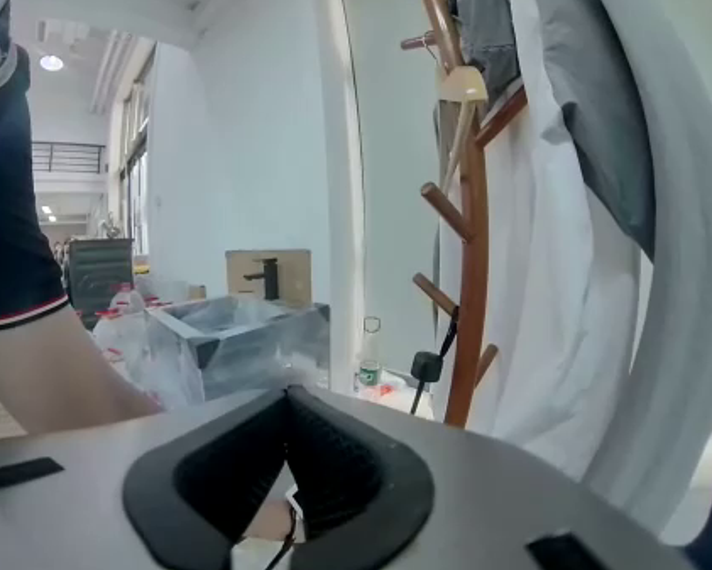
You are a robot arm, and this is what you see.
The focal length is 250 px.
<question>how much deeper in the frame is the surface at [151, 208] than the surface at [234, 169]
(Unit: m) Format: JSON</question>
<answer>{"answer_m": 0.816}</answer>
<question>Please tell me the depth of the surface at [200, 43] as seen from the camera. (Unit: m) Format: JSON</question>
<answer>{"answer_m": 1.183}</answer>
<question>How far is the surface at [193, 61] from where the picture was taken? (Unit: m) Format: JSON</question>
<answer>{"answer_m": 1.260}</answer>
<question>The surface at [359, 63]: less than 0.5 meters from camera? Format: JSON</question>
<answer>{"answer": false}</answer>
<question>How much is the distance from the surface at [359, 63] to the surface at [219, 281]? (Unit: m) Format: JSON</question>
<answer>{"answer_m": 1.375}</answer>
